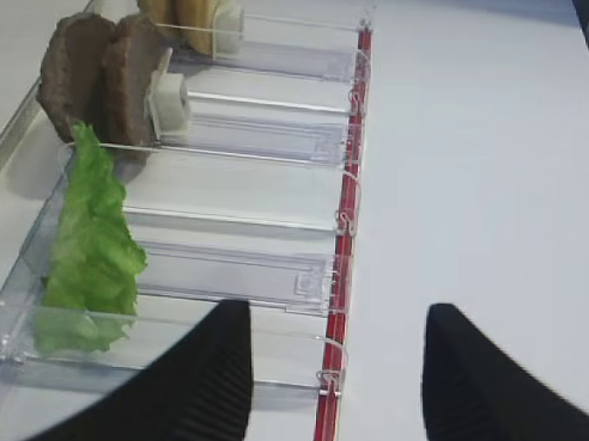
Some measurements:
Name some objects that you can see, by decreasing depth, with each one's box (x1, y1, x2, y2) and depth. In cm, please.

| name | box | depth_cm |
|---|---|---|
| brown meat patty | [37, 13, 116, 142] | 33.3 |
| green lettuce leaf | [34, 123, 147, 354] | 27.0 |

